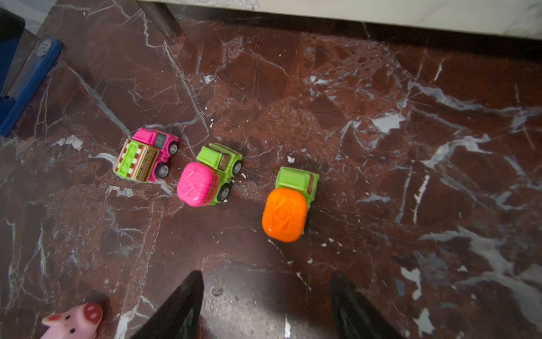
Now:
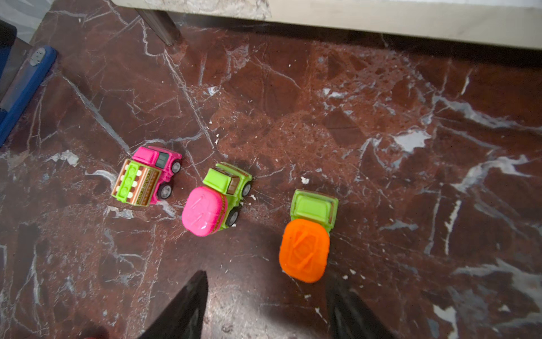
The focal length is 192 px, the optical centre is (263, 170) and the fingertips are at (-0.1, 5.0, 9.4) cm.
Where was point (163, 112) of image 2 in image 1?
[162, 99]
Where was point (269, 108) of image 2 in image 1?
[260, 95]
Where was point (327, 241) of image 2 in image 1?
[304, 206]
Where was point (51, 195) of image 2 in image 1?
[56, 176]
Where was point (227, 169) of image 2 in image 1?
[219, 148]
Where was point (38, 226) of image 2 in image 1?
[44, 205]
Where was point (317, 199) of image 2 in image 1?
[298, 172]
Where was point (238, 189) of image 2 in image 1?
[228, 166]
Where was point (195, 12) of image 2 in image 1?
[191, 3]
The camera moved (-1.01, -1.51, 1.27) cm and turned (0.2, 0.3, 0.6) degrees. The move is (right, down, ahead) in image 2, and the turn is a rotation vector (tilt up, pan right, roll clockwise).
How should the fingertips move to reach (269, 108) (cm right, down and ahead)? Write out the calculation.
In image 1: (260, 95)
Lens distortion: small
Without the rotation = (260, 95) rotated by (-0.2, -0.3, -0.6) degrees = (258, 96)
Shift in y = 96 - 108 = -12 px
Pixels from centre = 96 - 170 = -74 px
Depth = (focal length * move down - pixels from centre * move ahead) / shift = (192 * (-1.51) - (-74) * 1.27) / (-12) = (-289.92 - (-93.98)) / (-12) = -195.94 / (-12) = 16.3 cm
Right of the camera: about 0.5 cm
Down from the camera: about -4.9 cm
From the fingertips = (right, down, depth) - fingertips = (0.5, -4.9, 16.3) - (-0.1, 5.0, 9.4) = (0.6, -9.9, 6.9) cm
If I closed now, would that point be between the fingertips? no
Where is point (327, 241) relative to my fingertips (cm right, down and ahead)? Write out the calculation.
In image 1: (304, 206)
Lens distortion: small
Without the rotation = (304, 206) rotated by (-0.2, -0.3, -0.6) degrees = (303, 206)
Shift in y = 206 - 241 = -35 px
Pixels from centre = 206 - 170 = 36 px
Depth = (focal length * move down - pixels from centre * move ahead) / shift = (192 * (-1.51) - 36 * 1.27) / (-35) = (-289.92 - 45.72) / (-35) = -335.64 / (-35) = 9.6 cm
Right of the camera: about 3.2 cm
Down from the camera: about 3.3 cm
From the fingertips = (right, down, depth) - fingertips = (3.2, 3.3, 9.6) - (-0.1, 5.0, 9.4) = (3.3, -1.7, 0.2) cm
If I closed now, would that point be between the fingertips? maybe
